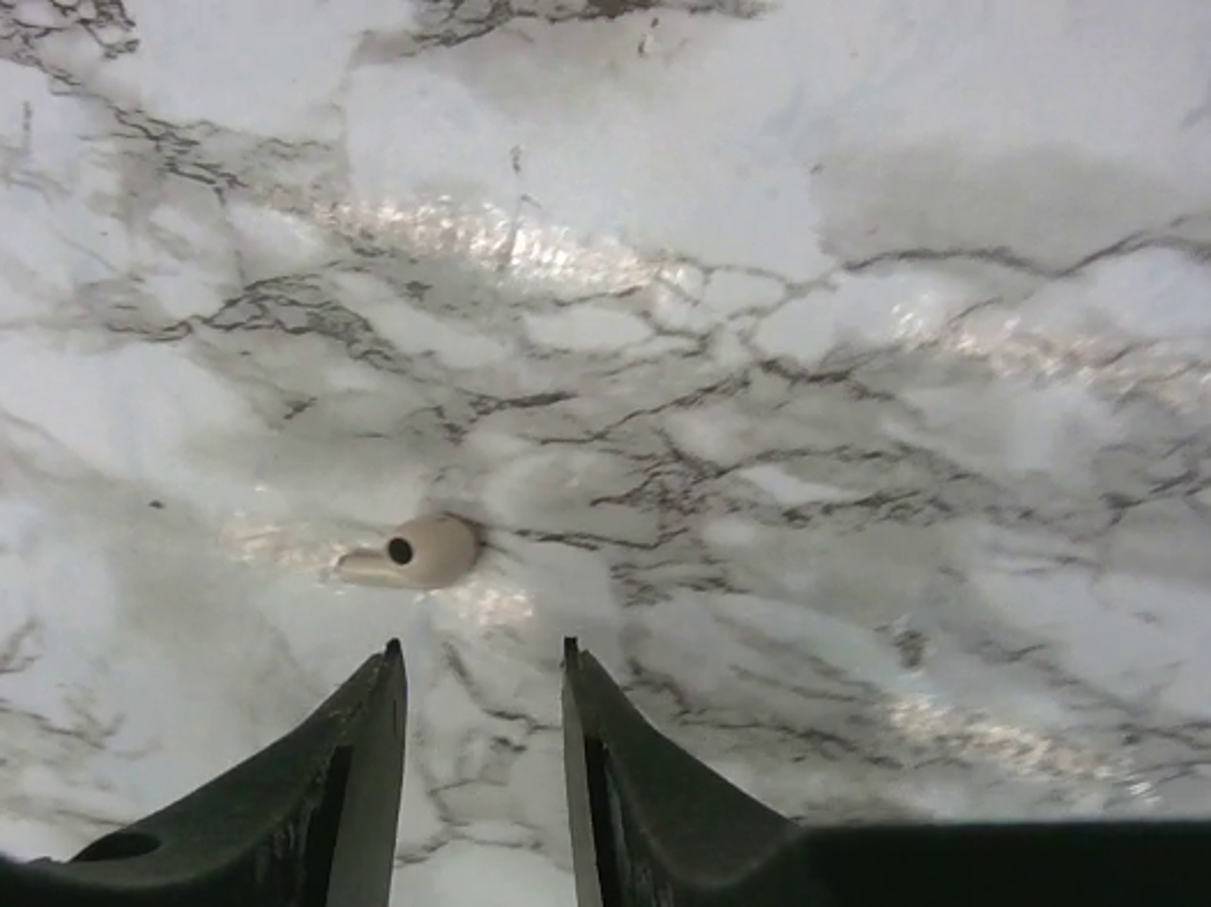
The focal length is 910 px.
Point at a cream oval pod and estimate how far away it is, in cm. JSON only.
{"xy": [429, 553], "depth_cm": 18.1}
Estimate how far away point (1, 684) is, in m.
0.229
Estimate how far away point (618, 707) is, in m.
0.117
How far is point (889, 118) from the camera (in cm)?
15.3
